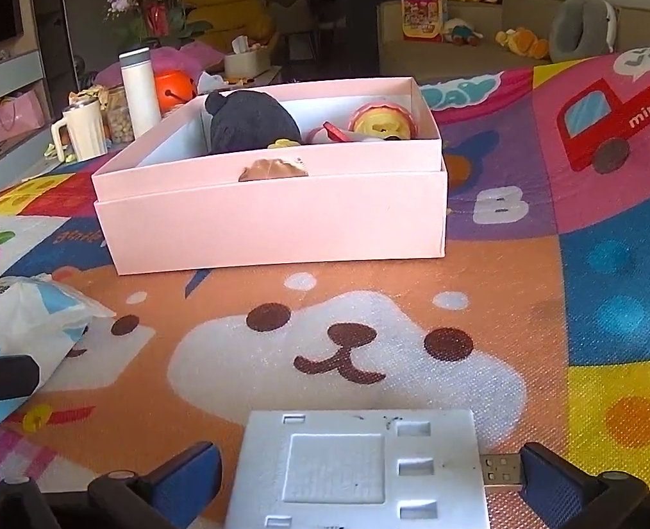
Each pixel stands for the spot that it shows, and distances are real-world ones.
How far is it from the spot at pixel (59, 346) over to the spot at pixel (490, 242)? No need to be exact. Roughly 24 centimeters in a straight line.
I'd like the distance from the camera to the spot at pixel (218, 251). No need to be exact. Approximately 27 centimeters.
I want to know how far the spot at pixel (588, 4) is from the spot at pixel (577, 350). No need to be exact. About 151 centimeters.
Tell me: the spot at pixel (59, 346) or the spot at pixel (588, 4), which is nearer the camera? The spot at pixel (59, 346) is closest.
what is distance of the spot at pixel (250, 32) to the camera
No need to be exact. 234 centimeters from the camera.
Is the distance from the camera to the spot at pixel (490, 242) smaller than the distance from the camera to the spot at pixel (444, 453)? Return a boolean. False
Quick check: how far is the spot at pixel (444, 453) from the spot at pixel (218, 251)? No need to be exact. Straight line: 18 centimeters.
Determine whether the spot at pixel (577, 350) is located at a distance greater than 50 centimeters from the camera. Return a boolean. False
